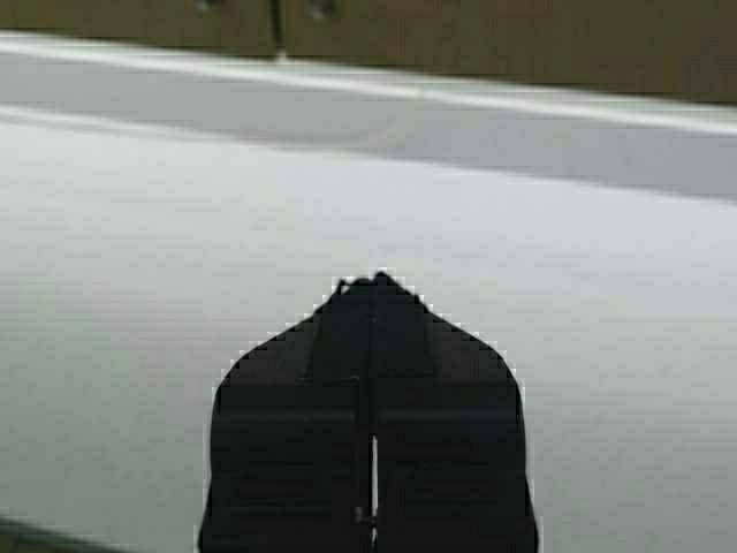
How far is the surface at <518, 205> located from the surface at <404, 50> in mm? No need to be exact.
about 398 mm
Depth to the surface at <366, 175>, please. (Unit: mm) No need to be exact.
about 840 mm
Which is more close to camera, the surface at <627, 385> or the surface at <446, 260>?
the surface at <627, 385>
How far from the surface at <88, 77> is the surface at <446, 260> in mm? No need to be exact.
about 498 mm
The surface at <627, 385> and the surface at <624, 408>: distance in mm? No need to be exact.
about 24 mm
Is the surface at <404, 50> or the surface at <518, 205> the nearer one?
the surface at <404, 50>
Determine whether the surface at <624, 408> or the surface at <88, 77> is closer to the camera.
the surface at <624, 408>
